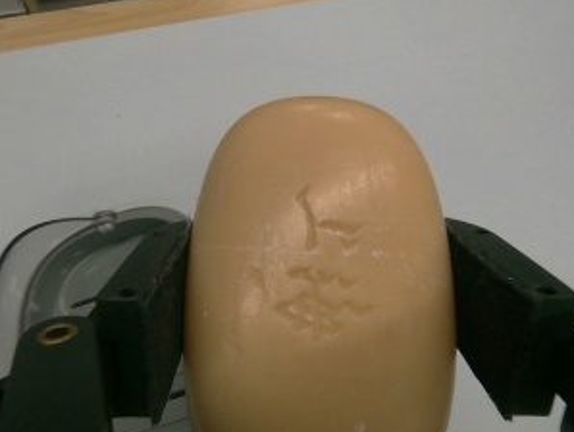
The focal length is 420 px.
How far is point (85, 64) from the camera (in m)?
0.302
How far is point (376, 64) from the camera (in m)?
0.325
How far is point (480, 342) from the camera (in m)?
0.079
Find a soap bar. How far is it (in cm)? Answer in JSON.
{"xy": [318, 303], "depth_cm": 7.3}
